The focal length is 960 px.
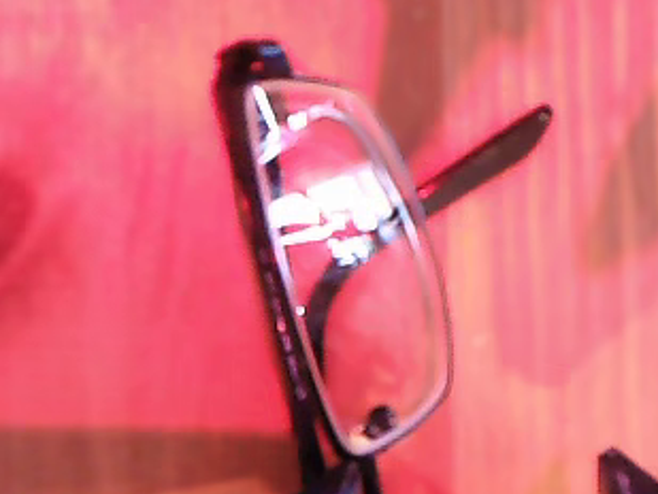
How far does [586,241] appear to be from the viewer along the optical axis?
151 millimetres

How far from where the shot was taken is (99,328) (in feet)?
0.462

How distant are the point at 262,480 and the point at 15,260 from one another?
4.6 centimetres

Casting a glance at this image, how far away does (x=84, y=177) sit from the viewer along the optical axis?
141mm

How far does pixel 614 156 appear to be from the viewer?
15.2 centimetres

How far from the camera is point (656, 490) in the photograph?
0.112 m

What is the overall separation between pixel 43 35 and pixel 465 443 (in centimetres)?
8.5

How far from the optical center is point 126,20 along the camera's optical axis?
0.143 metres

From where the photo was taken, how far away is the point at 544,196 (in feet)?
0.493

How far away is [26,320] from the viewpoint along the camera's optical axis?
0.458 feet

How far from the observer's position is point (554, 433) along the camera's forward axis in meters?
0.149

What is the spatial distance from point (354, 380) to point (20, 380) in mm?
46

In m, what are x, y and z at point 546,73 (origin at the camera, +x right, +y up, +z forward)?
(0.034, 0.028, 0.151)

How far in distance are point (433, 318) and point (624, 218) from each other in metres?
0.036

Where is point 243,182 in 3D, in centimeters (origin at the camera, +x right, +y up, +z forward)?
(-1.2, 0.9, 14.4)

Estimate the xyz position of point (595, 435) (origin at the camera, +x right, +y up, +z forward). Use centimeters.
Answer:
(4.2, -3.0, 15.0)
